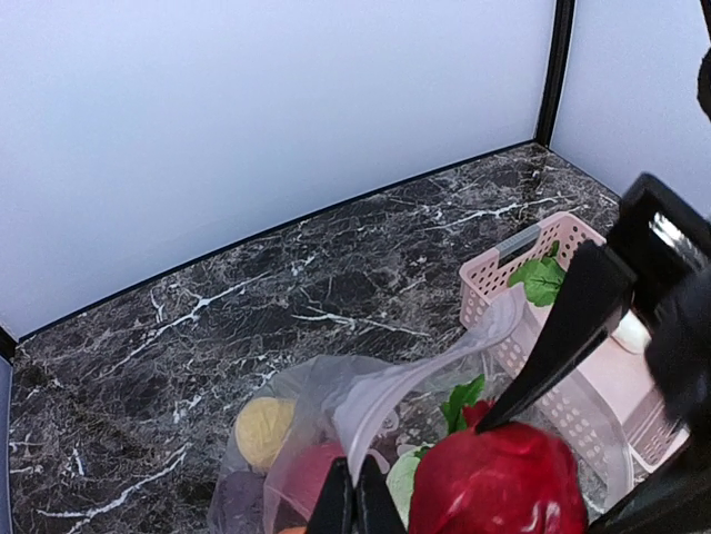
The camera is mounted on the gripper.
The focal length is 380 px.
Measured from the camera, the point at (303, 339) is 18 inches away.
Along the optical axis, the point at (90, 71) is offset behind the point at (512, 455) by 10 inches.
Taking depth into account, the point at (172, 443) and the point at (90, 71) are 18 inches apart.
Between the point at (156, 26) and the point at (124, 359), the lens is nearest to the point at (156, 26).
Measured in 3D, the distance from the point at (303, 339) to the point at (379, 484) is 15 inches.
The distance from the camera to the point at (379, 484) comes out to 3 inches.
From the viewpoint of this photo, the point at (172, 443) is 14 inches away.
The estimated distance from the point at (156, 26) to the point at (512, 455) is 20 inches.
